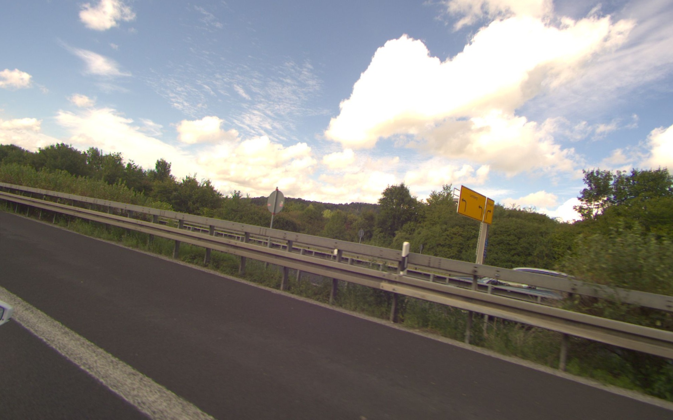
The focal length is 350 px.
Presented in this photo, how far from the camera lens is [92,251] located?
27.1 feet

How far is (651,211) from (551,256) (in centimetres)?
911

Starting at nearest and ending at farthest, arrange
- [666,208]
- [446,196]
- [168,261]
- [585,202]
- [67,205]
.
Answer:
[168,261], [67,205], [666,208], [585,202], [446,196]

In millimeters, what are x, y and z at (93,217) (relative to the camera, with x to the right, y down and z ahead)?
(-8278, -71, 11706)

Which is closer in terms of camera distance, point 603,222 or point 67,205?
point 67,205

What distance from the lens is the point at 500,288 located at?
7837 millimetres

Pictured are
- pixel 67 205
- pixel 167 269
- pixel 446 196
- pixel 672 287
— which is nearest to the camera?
pixel 672 287

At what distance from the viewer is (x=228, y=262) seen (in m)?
8.87

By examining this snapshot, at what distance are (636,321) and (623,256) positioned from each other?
0.82 meters

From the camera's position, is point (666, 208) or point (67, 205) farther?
point (666, 208)

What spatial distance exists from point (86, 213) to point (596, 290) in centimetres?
1439

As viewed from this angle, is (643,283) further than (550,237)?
No

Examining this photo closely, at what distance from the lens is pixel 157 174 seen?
7580 centimetres

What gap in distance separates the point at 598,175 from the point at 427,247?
2112cm

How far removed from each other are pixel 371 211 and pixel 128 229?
4884 cm

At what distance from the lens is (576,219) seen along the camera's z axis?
138ft

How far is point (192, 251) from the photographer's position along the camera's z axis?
33.1 ft

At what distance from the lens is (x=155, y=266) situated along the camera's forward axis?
747cm

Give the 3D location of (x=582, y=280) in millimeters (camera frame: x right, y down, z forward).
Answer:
(3430, 835, 4865)

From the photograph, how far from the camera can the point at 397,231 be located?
49822 mm

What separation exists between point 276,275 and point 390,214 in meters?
42.6

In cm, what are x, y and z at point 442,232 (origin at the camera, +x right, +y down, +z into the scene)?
(1356, 160, 4483)

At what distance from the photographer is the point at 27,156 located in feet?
253
